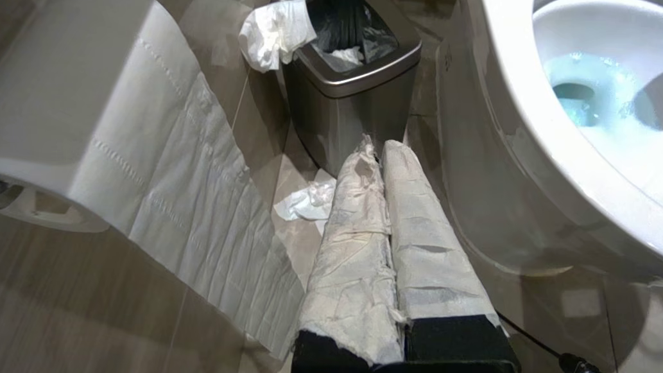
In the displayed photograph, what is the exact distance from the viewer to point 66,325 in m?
0.293

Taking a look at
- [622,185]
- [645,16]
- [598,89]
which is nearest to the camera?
[622,185]

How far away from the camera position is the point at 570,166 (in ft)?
1.190

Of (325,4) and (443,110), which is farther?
(443,110)

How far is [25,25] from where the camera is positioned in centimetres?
23.0

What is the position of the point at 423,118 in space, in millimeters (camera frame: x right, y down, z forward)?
(206, -153, 932)

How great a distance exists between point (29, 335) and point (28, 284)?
1.30 inches

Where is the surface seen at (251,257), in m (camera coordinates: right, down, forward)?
(-0.071, 0.062, 0.374)

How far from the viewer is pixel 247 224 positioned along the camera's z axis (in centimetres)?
34.5

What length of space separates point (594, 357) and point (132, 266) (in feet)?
2.409

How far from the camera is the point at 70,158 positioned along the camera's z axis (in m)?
0.157

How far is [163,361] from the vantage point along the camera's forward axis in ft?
1.459

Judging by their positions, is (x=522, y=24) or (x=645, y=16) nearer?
(x=522, y=24)

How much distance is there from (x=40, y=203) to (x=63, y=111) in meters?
0.054

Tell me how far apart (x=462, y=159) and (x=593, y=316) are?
0.361 meters

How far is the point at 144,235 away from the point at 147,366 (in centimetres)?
28.1

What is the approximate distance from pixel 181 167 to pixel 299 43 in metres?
0.418

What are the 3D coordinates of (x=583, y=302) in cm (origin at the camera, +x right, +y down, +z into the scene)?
(45.5, 20.9, 74.6)

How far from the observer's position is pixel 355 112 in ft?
2.121

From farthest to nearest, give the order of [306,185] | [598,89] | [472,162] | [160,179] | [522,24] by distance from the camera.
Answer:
[306,185] → [472,162] → [598,89] → [522,24] → [160,179]

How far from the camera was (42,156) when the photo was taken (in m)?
0.152

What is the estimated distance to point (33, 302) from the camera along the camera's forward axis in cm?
26.2
